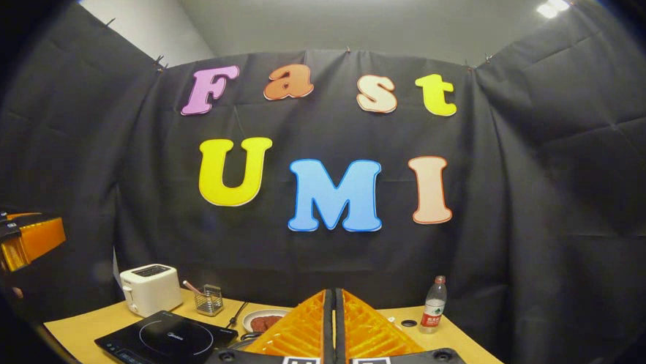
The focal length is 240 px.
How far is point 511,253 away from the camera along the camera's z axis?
0.620m

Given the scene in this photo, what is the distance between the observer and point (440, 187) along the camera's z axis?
850 mm

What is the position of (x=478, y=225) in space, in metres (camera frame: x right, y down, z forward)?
(0.612, 0.186, 0.765)

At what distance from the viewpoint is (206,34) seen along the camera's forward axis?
6.437 feet

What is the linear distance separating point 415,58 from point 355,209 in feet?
3.130

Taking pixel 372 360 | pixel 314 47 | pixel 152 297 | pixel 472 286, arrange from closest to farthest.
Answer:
pixel 372 360
pixel 152 297
pixel 472 286
pixel 314 47

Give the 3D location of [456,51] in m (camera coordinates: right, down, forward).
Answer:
(1.509, -1.745, 1.999)

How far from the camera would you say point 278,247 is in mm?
840

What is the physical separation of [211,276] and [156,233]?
351mm

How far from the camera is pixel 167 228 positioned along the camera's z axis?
2.807 feet

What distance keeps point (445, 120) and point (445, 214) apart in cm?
47.3

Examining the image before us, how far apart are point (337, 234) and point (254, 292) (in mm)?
425

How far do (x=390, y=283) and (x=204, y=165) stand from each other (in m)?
0.923

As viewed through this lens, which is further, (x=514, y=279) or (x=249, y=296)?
(x=249, y=296)

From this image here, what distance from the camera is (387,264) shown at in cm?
81.2

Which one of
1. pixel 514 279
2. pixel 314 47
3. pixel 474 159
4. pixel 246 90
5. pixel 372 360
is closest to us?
pixel 372 360

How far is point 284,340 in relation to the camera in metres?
0.080

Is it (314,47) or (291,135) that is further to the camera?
(314,47)

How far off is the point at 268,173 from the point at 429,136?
2.231ft

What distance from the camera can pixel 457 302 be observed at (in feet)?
2.355

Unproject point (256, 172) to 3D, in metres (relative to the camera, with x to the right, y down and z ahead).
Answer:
(-0.259, -0.043, 0.891)

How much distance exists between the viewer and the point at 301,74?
1002mm

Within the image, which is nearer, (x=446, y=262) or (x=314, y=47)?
(x=446, y=262)
